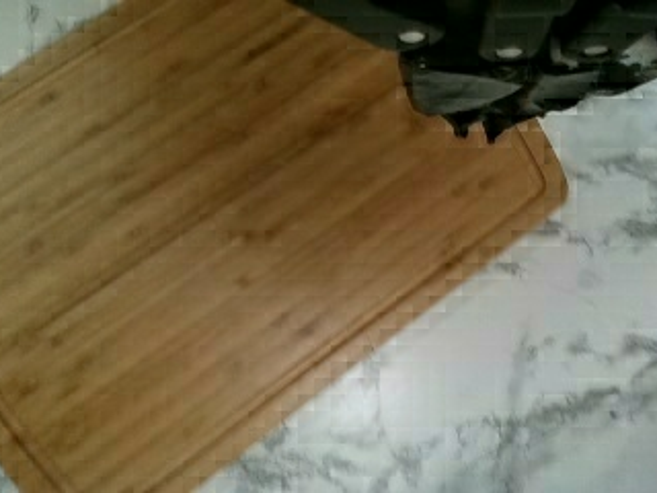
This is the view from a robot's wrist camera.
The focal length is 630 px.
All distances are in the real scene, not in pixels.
Input: The spot at (226, 374) is how far from the spot at (148, 107)? A rough figure will do. Tell me briefly.
Output: Roughly 19 cm in a straight line.
Input: Say the depth of the spot at (499, 263). A rough figure will do. Tell me briefly.
Output: 44 cm or so.
Input: What's the straight distance from the spot at (120, 91) over to the spot at (130, 327)? A rough figure will do. Answer in a sentence.
Output: The distance is about 16 cm.
Input: What is the depth value of the spot at (130, 327)? A rough figure will do. Tell me briefly.
Output: Maybe 42 cm.
Input: Distance of the spot at (148, 107) from the lens? A rough figure will do. Tell me briefly.
Output: Somewhere near 44 cm.
Input: What distance is the spot at (120, 91) from the camera at? A rough figure will do. Tell me briefly.
Output: Maybe 44 cm.
